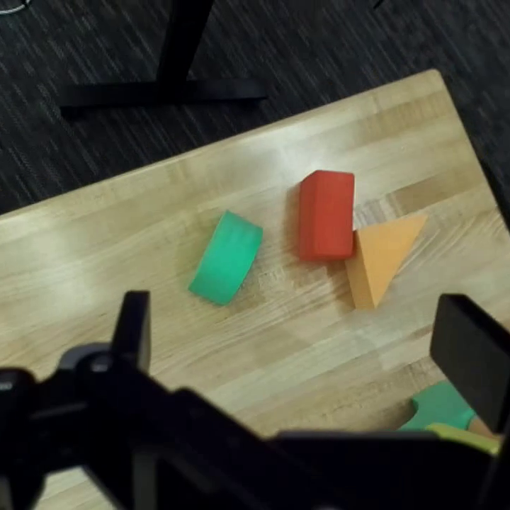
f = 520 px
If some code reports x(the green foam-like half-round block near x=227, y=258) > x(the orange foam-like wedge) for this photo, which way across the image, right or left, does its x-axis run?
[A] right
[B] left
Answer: [B] left
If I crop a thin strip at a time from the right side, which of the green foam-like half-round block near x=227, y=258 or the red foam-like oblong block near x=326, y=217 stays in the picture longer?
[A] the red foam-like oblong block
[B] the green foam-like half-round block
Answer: [B] the green foam-like half-round block
